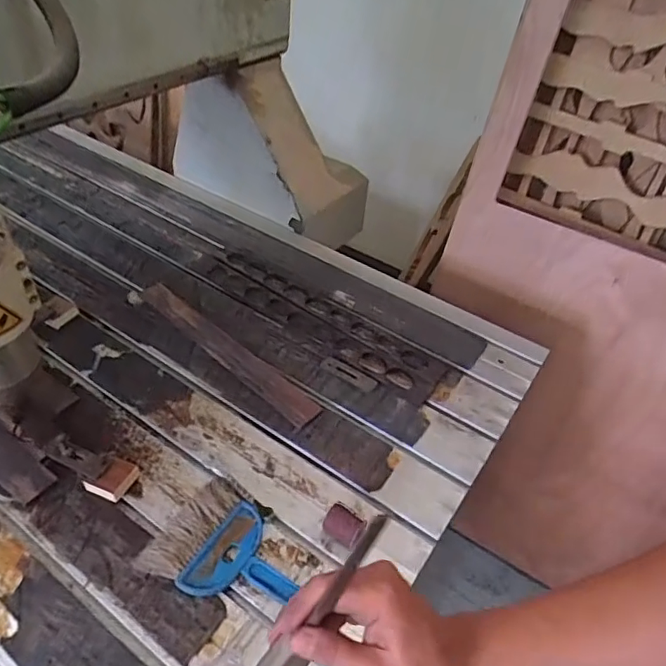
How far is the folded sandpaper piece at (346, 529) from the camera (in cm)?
68.4
